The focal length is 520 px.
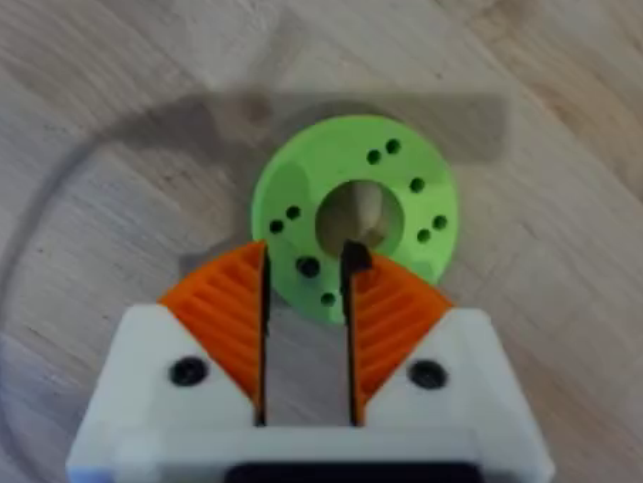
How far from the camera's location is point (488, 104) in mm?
233

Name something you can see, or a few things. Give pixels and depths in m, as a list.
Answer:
- lime-green disc (385, 181): 0.212 m

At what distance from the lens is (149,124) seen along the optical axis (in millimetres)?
209

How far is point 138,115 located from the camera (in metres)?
0.208

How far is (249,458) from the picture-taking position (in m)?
0.112

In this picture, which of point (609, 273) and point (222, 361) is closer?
point (222, 361)

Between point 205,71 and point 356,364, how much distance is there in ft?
0.436

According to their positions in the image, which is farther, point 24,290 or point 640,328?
point 640,328

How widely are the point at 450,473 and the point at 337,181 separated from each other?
0.127m

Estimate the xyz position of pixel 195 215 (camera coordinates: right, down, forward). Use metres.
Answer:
(-0.054, -0.011, 0.220)

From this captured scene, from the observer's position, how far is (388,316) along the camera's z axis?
0.167 metres

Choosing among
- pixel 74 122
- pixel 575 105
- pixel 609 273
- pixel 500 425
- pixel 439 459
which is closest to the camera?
pixel 439 459

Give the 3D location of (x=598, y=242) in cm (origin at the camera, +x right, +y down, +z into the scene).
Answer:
(13.3, 0.0, 25.7)

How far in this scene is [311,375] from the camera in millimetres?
245

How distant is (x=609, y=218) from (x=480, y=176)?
0.230 ft

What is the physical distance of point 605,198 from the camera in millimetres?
253

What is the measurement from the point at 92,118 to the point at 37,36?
36 mm

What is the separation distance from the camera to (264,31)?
21.0cm
